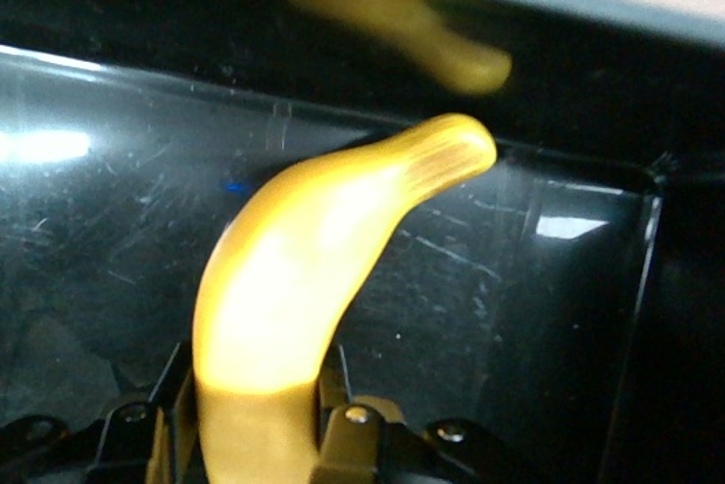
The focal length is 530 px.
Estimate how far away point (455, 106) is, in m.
0.14
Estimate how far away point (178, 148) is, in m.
0.17
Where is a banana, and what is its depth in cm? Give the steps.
Location: (285, 269)
Opposite edges: (205, 465), (392, 138)
Apparent span = sqrt((392 - 205)^2 + (465 - 138)^2) = 377 px
True span: about 9.8 cm
Distance from the camera = focal length * true span / apparent span = 530 * 9.8 / 377 = 13.8 cm
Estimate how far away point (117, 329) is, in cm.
17.0
